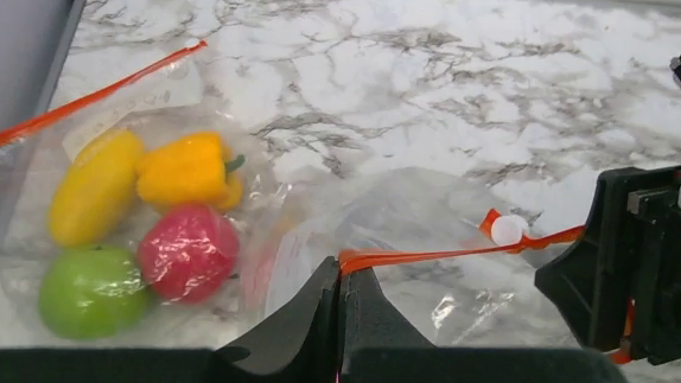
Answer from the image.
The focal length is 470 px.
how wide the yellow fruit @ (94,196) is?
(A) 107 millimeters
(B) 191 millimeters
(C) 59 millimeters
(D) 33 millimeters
(C)
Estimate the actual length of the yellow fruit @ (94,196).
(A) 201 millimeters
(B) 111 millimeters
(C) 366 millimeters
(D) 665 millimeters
(B)
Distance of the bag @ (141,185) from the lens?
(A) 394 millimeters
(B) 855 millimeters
(A)
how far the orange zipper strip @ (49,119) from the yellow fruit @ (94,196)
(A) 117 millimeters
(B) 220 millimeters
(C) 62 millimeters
(A)
